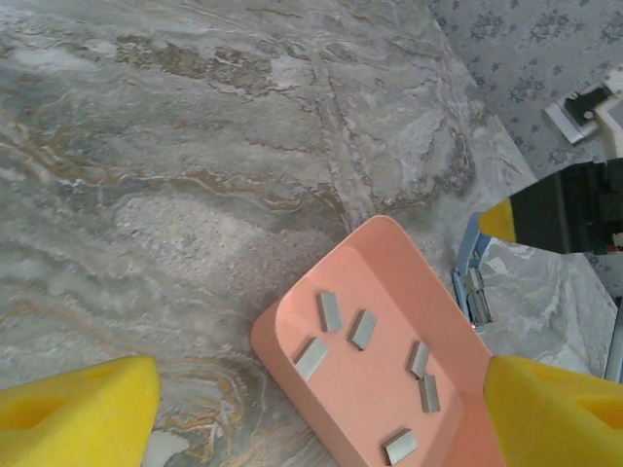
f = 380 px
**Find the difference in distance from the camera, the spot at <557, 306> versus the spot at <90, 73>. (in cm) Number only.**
23.1

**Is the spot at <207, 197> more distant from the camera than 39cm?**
no

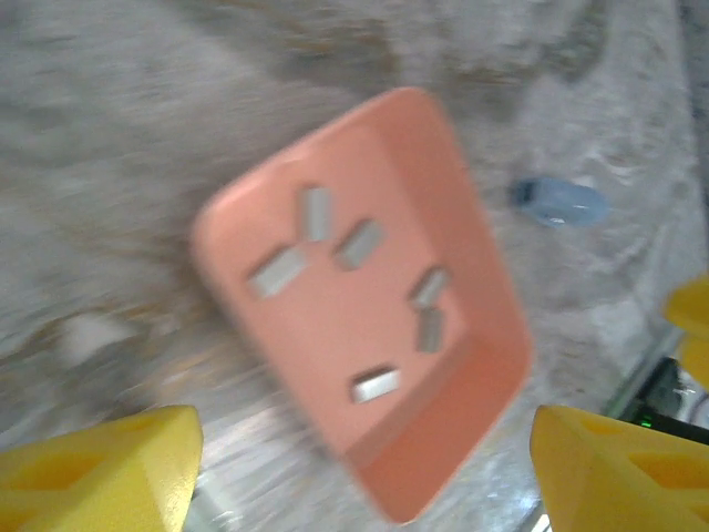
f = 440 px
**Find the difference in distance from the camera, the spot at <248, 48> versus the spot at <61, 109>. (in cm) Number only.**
3.7

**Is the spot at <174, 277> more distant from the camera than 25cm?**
no

